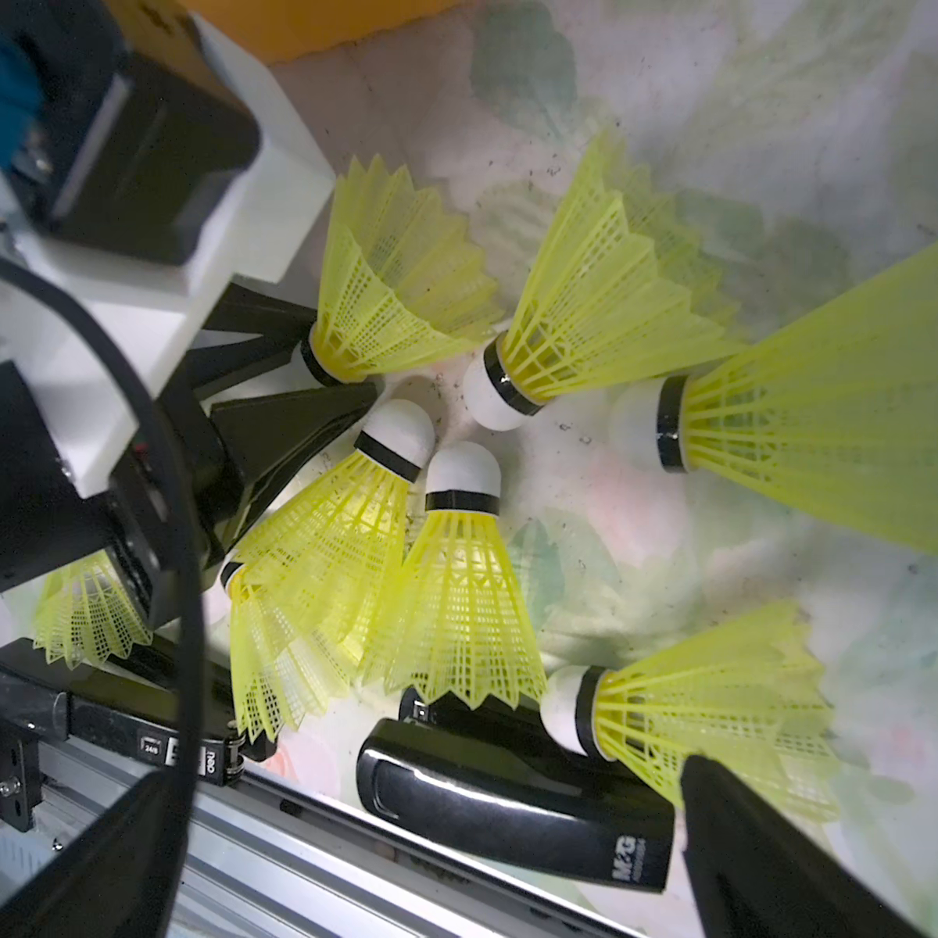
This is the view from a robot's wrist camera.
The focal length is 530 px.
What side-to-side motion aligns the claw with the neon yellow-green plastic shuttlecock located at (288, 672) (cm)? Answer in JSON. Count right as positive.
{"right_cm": -4.9}
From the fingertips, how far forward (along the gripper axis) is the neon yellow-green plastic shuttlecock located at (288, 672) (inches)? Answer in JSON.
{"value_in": 3.3}
